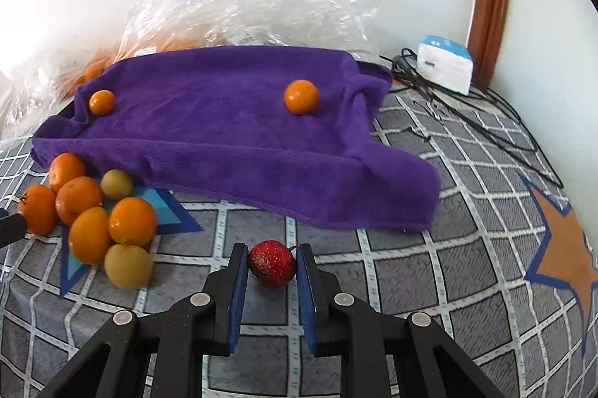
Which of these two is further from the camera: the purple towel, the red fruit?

Depth comparison of the purple towel and the red fruit: the farther is the purple towel.

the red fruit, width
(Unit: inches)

A grasp on the red fruit requires a jaw opening of about 0.8 inches.

